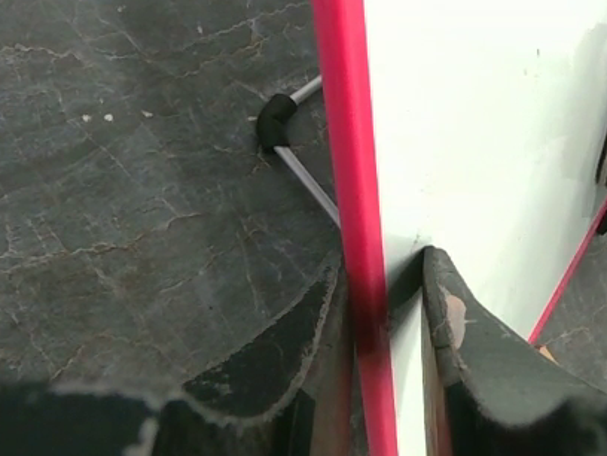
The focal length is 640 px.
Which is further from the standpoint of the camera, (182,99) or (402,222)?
(182,99)

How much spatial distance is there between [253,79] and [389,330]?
0.511 ft

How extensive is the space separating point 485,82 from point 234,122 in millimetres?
130

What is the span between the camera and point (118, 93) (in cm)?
23.4

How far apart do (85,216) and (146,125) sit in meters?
0.04

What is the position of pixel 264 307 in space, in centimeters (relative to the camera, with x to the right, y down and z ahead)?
(-1.3, 2.8, 23.9)

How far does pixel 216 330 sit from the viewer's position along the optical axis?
0.23 meters

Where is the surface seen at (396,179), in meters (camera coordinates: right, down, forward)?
(0.018, -0.009, 0.122)

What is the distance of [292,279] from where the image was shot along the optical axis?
0.814 ft

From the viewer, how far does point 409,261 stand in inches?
5.42

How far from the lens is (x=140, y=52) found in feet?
0.80

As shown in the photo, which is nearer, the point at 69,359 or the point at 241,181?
the point at 69,359

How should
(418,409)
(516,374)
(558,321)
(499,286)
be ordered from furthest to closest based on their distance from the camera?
(558,321)
(499,286)
(418,409)
(516,374)

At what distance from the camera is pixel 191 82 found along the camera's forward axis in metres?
0.25

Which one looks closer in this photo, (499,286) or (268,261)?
(499,286)

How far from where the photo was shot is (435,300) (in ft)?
0.37

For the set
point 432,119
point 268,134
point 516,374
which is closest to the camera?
point 516,374

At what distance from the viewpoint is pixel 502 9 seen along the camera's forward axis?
141 millimetres

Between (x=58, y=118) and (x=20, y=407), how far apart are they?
0.660 ft

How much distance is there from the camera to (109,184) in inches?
8.82

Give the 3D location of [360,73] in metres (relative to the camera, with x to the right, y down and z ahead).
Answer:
(0.009, -0.024, 0.100)

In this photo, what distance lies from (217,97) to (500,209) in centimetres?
12.4

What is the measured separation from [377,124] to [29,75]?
15.3 centimetres
